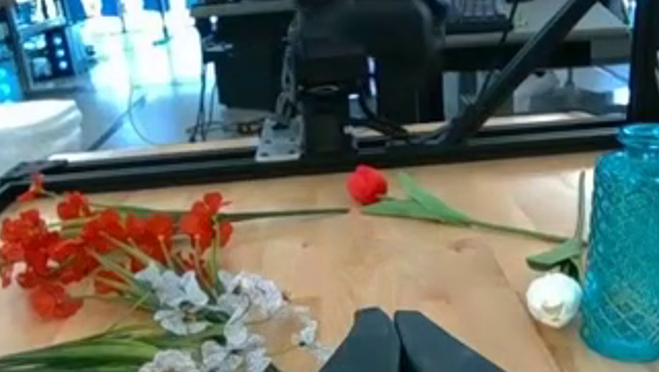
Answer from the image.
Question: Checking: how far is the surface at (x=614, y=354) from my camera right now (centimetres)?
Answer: It's about 38.5 centimetres away.

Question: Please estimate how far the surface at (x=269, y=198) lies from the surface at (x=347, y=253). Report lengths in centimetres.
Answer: Around 17.4 centimetres.

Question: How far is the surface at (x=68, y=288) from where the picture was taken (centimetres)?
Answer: It's about 53.2 centimetres away.

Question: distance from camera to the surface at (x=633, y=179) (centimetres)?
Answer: 35.5 centimetres or so.

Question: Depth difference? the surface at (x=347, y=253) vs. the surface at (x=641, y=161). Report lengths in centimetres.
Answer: Something like 19.6 centimetres.

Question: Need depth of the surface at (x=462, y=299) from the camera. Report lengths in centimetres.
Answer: Close to 46.9 centimetres.

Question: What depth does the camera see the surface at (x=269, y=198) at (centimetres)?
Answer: About 70.4 centimetres.

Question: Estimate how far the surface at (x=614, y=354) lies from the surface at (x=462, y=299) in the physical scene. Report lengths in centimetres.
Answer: The distance is about 11.4 centimetres.

